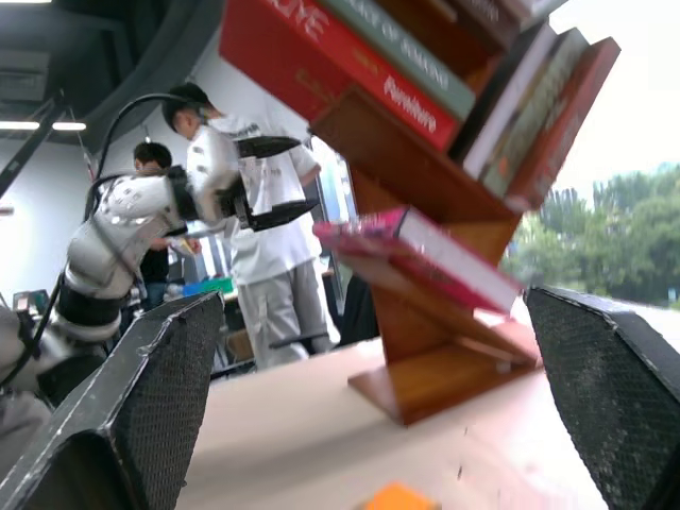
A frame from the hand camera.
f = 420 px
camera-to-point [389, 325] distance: 0.542 m
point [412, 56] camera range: 0.358 m
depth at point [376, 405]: 0.464 m
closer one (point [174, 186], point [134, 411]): point [134, 411]
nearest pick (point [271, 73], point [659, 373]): point [659, 373]
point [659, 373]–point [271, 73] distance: 0.399 m
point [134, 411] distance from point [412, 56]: 0.367 m
